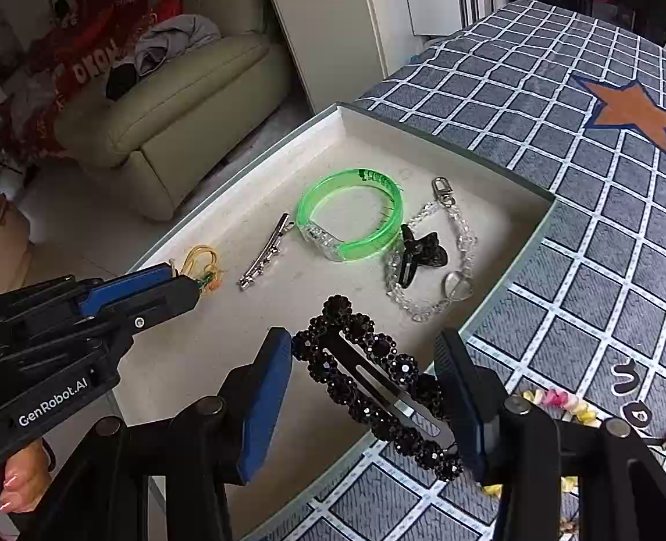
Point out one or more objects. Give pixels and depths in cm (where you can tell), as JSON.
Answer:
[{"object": "black beaded hair clip", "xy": [371, 373], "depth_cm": 11.5}, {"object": "crystal chain", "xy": [430, 310]}, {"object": "green bangle", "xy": [313, 202]}, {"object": "pastel bead bracelet", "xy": [563, 403]}, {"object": "silver clip", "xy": [266, 257], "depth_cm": 25.6}, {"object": "grey checked cloth", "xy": [632, 257], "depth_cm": 18.0}]

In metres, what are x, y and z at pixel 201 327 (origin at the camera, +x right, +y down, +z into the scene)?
(-0.095, 0.042, 0.246)

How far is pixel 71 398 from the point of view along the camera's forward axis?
0.096 meters

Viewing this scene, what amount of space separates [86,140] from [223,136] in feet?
1.485

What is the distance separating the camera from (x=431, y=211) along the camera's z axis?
0.240 m

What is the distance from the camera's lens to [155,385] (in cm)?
23.2

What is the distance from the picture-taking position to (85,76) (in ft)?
4.027

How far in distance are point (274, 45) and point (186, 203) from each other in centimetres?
63.1

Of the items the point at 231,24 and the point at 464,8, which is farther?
the point at 231,24

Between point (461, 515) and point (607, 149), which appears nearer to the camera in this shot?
point (461, 515)

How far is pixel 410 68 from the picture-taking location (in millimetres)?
361

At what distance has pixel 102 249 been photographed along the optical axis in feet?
4.214

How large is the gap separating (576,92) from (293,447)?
404mm

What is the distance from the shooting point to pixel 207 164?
3.466 feet

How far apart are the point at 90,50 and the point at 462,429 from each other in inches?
79.86

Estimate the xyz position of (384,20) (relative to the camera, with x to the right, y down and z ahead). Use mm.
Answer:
(120, -630, 736)

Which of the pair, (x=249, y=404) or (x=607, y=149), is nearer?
(x=249, y=404)

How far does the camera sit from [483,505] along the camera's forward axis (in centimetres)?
14.3
